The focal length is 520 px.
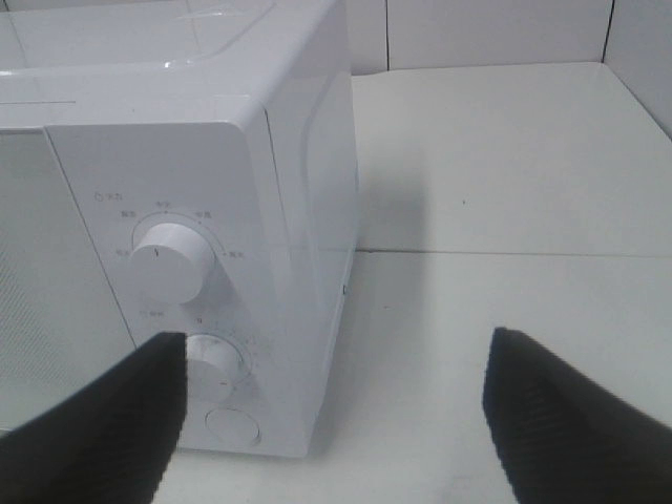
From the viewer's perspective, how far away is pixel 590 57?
928 mm

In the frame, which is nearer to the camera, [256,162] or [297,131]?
[256,162]

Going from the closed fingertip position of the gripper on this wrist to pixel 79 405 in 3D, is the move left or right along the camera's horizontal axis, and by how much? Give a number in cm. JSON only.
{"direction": "left", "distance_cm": 4.1}

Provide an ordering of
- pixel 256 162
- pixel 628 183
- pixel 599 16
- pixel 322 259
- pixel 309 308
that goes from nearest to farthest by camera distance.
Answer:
pixel 256 162 < pixel 309 308 < pixel 322 259 < pixel 628 183 < pixel 599 16

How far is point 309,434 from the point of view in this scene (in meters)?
0.349

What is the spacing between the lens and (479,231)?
1.869 ft

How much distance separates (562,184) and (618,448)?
0.615 meters

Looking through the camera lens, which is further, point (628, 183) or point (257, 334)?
point (628, 183)

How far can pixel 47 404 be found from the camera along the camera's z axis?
364 millimetres

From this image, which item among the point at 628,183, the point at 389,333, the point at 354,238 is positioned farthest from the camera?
the point at 628,183

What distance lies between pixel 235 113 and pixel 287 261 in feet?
0.301

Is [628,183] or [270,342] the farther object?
[628,183]

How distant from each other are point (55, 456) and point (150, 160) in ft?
0.614

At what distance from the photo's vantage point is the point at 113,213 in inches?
10.23

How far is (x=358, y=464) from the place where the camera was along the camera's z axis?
0.360 meters

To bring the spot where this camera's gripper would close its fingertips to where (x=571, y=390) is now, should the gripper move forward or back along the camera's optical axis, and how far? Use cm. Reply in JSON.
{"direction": "back", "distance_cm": 3.1}

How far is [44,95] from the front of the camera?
275mm

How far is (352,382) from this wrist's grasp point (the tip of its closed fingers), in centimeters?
31.1

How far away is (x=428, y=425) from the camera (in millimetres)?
380

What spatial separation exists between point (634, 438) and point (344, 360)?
0.373 metres

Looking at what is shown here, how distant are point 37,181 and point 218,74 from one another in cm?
10.4

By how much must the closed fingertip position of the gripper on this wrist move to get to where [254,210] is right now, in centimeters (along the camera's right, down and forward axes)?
(-3.9, -4.1, 12.6)

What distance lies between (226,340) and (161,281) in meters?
0.059

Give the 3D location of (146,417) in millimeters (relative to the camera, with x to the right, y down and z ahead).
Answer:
(-34, 34, 96)

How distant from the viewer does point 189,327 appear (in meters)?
0.295

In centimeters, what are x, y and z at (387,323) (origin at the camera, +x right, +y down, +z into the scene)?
(4.6, 8.3, 46.8)

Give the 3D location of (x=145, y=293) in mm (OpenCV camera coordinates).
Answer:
(-104, 34, 287)
